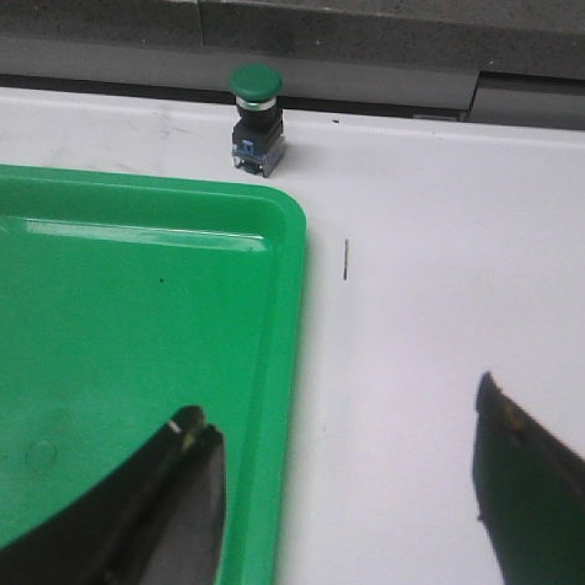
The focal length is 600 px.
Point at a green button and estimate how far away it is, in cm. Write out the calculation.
Location: (256, 82)
Opposite edges: (230, 82), (282, 82)
Span in pixels = 282 - 230 = 52 px
Physical span ≈ 3.6 cm
Depth = focal length * physical span / span in pixels = 600 * 3.6 / 52 = 41.5 cm
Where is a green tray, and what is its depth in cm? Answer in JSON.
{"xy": [113, 300], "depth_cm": 39.2}
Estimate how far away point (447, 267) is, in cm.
43.2
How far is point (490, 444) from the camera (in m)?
0.10
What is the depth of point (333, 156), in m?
0.50
